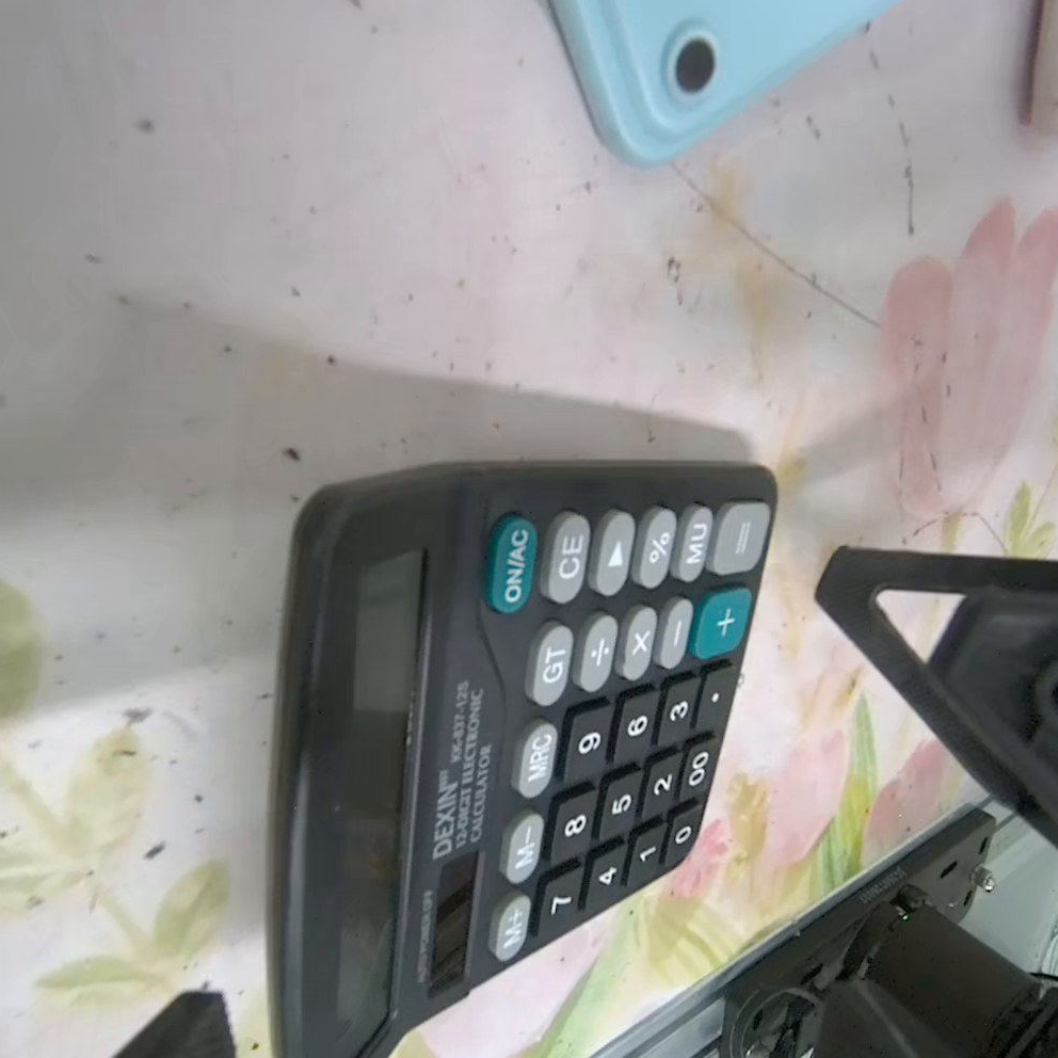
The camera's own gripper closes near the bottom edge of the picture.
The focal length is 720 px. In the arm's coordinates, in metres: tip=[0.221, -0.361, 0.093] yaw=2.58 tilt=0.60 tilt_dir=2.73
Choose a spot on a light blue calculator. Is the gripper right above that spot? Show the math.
Light blue calculator: at (671, 60)
Going straight down, the gripper lands at: (379, 829)
Error right in the image: about 0.071 m
Error up in the image: about 0.122 m
Image right, in the arm's axes = (cos(yaw), sin(yaw)) = (cos(2.58), sin(2.58)) = (-0.846, 0.533)
Image up, in the arm's axes = (-sin(yaw), cos(yaw)) = (-0.533, -0.846)
Move = error right * image right + error up * image up = 0.071 * (-0.846, 0.533) + 0.122 * (-0.533, -0.846) = (-0.125, -0.065) m
New position = tip + move = (0.221, -0.361) + (-0.125, -0.065) = (0.096, -0.426) m
Length of the move = sqrt((-0.125)^2 + (-0.065)^2) = 0.141 m
Lined up (within 0.02 m)? 0.141 >= 0.02, so no
